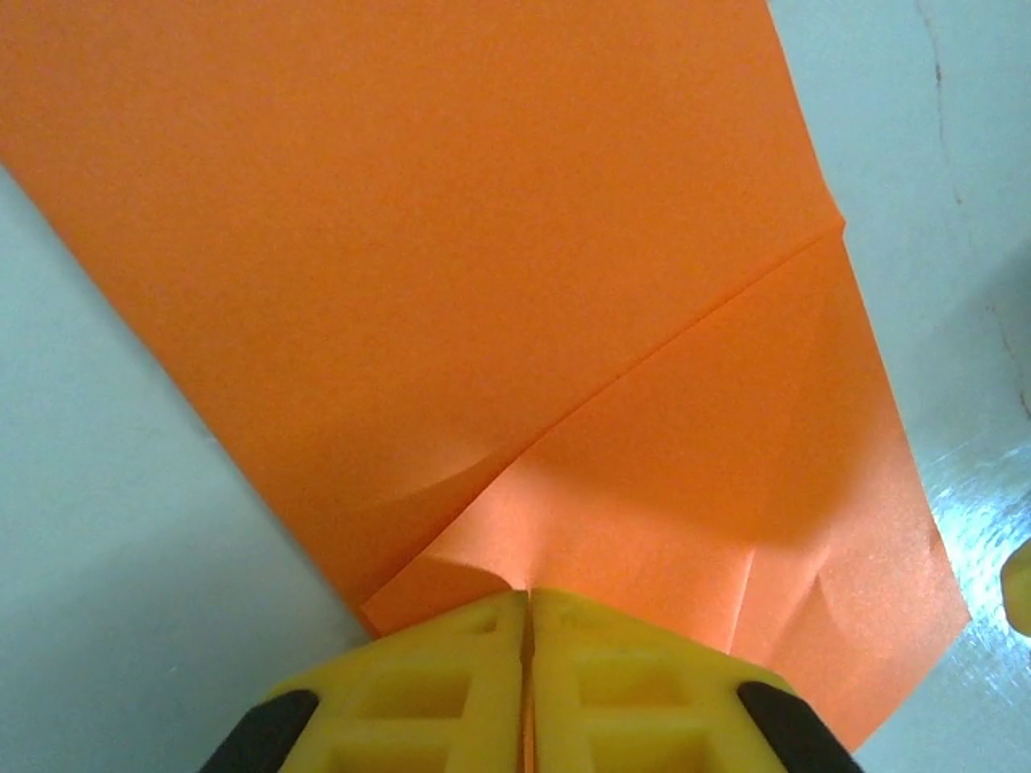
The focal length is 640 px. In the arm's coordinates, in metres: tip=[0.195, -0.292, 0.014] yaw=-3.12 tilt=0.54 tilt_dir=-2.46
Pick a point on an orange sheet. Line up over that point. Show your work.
Orange sheet: at (421, 242)
Where the gripper would land: (523, 618)
Gap right in the picture ≈ -0.014 m
Gap up in the picture ≈ 0.054 m
Picture right, in the arm's axes = (cos(yaw), sin(yaw)) = (cos(-3.12), sin(-3.12)) = (-1.000, -0.022)
Picture up, in the arm's axes = (-sin(yaw), cos(yaw)) = (0.022, -1.000)
Move = gap right × picture right + gap up × picture up = -0.014 × (-1.000, -0.022) + 0.054 × (0.022, -1.000) = (0.015, -0.054) m
New position = tip + move = (0.195, -0.292) + (0.015, -0.054) = (0.210, -0.346) m
Length of the move = √(0.015² + (-0.054)²) = 0.056 m
Lined up to begin with (within 0.02 m)? 0.056 ≥ 0.02, so no
